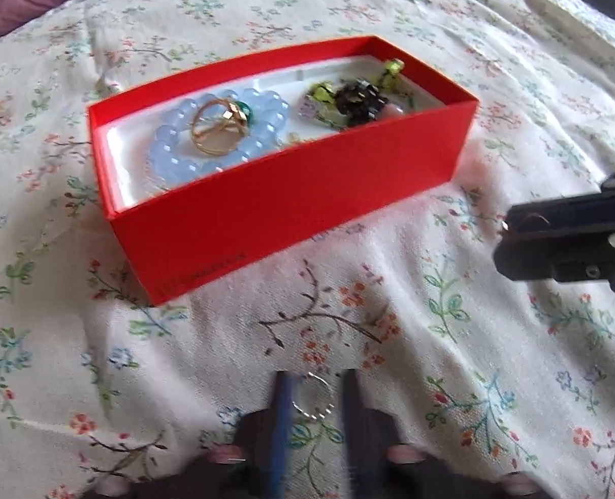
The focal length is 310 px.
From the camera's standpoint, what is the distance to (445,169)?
0.198 metres

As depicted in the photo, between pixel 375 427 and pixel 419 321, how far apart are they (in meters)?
0.076

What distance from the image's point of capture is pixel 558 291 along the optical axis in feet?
0.531

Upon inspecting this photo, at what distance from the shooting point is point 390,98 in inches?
7.81

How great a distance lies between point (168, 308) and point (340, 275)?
0.078 metres

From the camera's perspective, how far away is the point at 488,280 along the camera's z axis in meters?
0.167

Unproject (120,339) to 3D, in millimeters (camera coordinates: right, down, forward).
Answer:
(-78, 36, 137)

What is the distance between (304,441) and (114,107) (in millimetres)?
181

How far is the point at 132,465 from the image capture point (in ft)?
0.360

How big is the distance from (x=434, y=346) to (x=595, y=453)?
9.8cm

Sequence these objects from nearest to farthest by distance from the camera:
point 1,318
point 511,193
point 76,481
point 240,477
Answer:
1. point 240,477
2. point 76,481
3. point 1,318
4. point 511,193

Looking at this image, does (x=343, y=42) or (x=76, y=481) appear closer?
(x=76, y=481)

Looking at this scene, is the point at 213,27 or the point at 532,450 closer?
the point at 532,450

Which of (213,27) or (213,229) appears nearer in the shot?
(213,229)

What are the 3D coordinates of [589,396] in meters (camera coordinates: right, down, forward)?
(0.135, 0.067, 0.129)

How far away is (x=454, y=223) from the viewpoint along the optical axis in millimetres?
186

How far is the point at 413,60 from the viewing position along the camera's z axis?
19.4 centimetres

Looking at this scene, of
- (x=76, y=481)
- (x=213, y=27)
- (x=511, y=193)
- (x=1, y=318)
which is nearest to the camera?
(x=76, y=481)

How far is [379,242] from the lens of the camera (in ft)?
0.580

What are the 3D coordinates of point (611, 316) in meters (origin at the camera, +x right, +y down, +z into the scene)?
(0.166, 0.033, 0.150)

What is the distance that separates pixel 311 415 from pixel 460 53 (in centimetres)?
35.5

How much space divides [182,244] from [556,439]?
177 millimetres

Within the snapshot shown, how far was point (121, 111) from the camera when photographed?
6.62 inches
